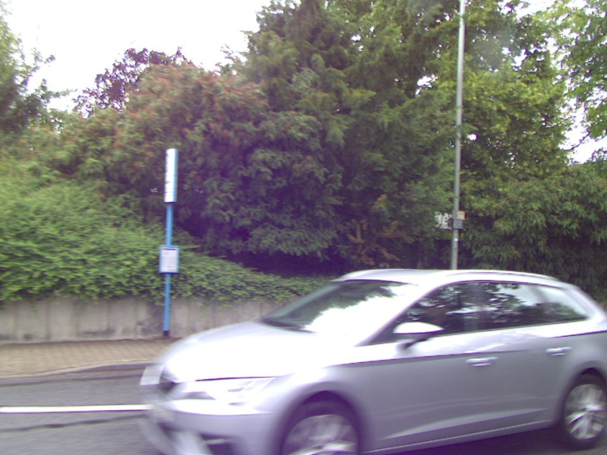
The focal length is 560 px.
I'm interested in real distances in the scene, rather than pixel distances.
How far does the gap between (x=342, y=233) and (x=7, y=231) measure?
6916 mm

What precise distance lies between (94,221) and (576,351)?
8033 millimetres

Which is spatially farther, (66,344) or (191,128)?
(191,128)

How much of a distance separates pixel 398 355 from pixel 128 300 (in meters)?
6.81

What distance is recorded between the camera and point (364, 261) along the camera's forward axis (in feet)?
47.7

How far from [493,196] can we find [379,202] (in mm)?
4658

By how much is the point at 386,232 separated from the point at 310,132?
9.12 feet

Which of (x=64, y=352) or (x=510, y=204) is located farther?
(x=510, y=204)

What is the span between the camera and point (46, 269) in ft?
28.5

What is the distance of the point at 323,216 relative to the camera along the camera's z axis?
460 inches

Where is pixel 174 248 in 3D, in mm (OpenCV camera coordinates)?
(-2318, 357, 9855)

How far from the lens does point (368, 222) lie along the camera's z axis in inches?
484

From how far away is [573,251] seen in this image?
1545cm

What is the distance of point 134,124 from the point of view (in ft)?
33.2

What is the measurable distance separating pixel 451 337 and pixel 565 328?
1325 millimetres

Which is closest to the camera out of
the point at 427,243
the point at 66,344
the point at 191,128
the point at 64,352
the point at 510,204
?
the point at 64,352

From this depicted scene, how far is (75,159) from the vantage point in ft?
36.9

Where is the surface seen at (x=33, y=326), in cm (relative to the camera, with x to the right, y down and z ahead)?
(-447, 155, 875)

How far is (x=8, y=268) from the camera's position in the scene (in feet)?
27.7

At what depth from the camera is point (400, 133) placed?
471 inches

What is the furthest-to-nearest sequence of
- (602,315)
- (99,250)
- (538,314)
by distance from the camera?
(99,250), (602,315), (538,314)

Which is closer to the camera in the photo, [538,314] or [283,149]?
[538,314]

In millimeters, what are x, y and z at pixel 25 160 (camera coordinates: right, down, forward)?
(-5362, -1254, 10378)
